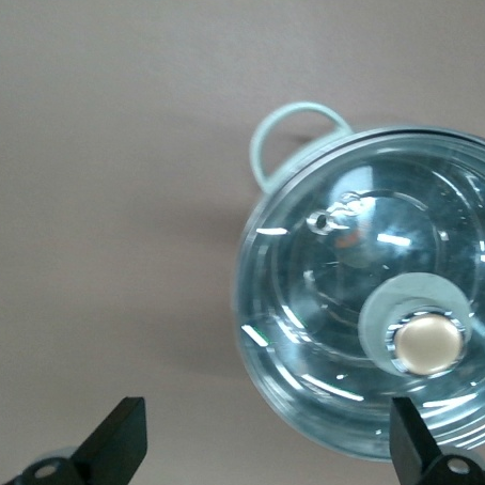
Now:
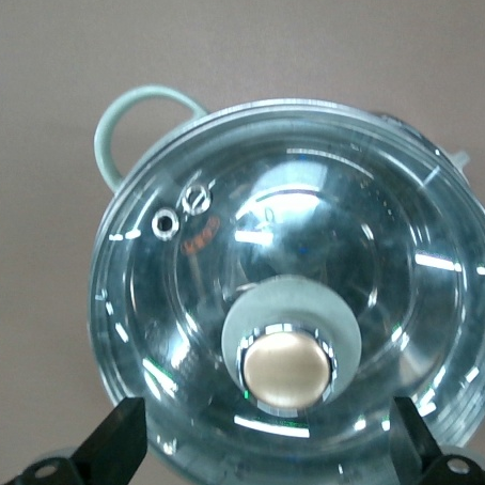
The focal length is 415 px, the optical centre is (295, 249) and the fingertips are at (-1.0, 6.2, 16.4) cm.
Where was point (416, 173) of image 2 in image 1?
out of view
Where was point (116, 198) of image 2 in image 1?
[272, 196]
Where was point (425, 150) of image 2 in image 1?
out of view
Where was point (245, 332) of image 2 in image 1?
[387, 314]
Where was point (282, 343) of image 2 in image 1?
[429, 324]
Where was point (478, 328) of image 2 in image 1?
out of view
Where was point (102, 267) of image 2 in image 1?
[253, 257]
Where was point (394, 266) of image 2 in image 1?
[461, 264]
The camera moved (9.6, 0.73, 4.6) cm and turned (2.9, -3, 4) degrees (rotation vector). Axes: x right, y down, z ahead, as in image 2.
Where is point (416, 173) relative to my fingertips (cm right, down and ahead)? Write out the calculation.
Same point in image 1: out of view, so can't triangulate
Estimated depth ≈ 23.1 cm
Right of the camera = (x − centre x) × depth ÷ focal length = (416 − 295) × 23.1 ÷ 415 = 6.7 cm
Down from the camera = (y − centre y) × depth ÷ focal length = (173 − 249) × 23.1 ÷ 415 = -4.2 cm
Offset = (right, down, depth) − fingertips = (6.7, -4.2, 23.1) − (-1.0, 6.2, 16.4) = (7.7, -10.4, 6.7) cm
Between the fingers? no
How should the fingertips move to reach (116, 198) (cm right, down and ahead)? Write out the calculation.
Same point in image 1: (272, 196)
Lens distortion: small
With the camera's turn undone = (272, 196) rotated by (-2.9, 3, -4) degrees = (291, 218)
Disparity in x = 291 − 116 = 175 px
Pixels from centre = 291 − 295 = -4 px
Depth = (focal length × move right − pixels from centre × move ahead) ÷ disparity = (415 × 9.6 − (-4) × 4.6) ÷ 175 = (3984 − (-18.4)) ÷ 175 = 4002.4 ÷ 175 = 22.9 cm
Right of the camera = (x − centre x) × depth ÷ focal length = (116 − 295) × 22.9 ÷ 415 = -9.9 cm
Down from the camera = (y − centre y) × depth ÷ focal length = (198 − 249) × 22.9 ÷ 415 = -2.8 cm
Offset = (right, down, depth) − fingertips = (-9.9, -2.8, 22.9) − (-1.0, 6.2, 16.4) = (-8.9, -9.0, 6.5) cm
Between the fingers? no
